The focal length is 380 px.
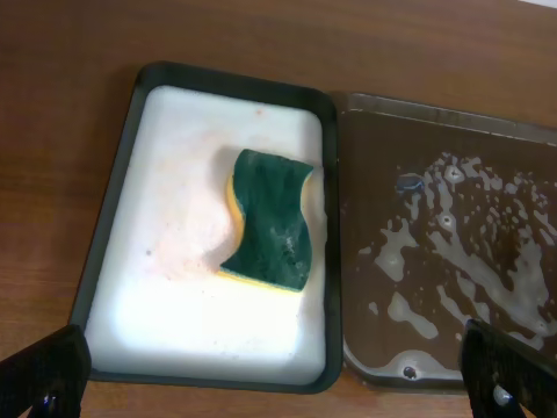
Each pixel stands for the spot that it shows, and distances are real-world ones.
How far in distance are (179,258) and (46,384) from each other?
22.6 cm

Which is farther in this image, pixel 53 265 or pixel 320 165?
pixel 320 165

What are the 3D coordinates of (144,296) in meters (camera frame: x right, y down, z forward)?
(-0.102, 0.067, 0.285)

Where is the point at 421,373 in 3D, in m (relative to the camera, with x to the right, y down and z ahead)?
(0.120, 0.138, 0.315)

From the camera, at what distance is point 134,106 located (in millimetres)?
351

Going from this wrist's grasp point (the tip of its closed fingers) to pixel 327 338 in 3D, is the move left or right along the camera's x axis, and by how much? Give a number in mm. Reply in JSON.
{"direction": "right", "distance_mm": 41}

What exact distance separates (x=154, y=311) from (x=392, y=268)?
0.694 ft

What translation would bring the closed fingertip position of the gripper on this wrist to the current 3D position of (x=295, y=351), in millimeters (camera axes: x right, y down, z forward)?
(14, 76, 196)

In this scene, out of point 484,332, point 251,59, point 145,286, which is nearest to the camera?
point 484,332

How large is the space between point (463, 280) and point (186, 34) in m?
0.394

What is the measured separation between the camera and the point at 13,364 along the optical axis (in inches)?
2.80

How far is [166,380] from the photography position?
26.3cm

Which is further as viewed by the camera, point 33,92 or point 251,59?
point 251,59

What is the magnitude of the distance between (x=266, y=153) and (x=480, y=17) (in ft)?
1.495

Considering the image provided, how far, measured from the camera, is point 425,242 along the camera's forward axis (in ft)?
1.212

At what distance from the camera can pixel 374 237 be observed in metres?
0.360

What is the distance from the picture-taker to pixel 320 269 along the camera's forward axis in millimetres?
324

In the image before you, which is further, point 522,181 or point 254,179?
point 522,181

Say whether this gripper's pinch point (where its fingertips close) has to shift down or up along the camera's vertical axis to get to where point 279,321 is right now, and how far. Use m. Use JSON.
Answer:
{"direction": "down", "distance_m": 0.055}

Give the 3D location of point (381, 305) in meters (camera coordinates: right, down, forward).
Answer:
(0.091, 0.086, 0.333)

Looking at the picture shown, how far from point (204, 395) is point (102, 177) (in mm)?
202

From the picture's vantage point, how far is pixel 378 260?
351 mm

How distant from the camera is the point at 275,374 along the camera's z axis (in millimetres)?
281

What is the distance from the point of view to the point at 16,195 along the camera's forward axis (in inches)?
12.18

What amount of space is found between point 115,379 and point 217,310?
83mm

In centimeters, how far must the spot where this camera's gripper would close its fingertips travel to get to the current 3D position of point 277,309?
21.2

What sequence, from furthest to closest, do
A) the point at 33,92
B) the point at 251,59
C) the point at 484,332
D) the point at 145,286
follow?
the point at 251,59 → the point at 33,92 → the point at 145,286 → the point at 484,332
